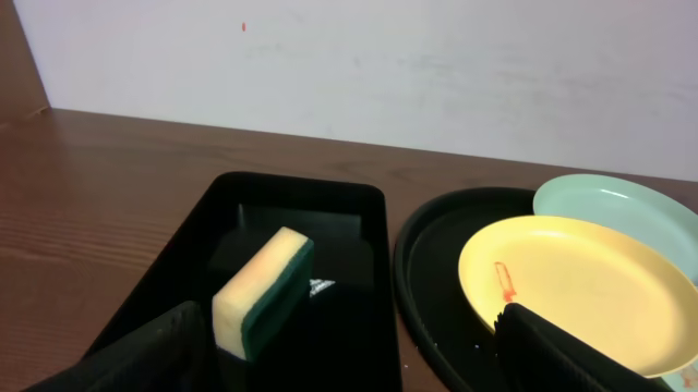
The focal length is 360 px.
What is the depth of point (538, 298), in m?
0.323
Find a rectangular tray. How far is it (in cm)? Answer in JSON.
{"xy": [333, 350], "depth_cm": 27.2}
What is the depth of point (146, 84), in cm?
59.6
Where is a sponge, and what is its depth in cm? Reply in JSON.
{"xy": [257, 298], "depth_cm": 23.9}
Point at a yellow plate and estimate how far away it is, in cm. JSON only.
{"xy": [558, 265], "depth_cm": 34.9}
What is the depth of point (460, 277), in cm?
32.0
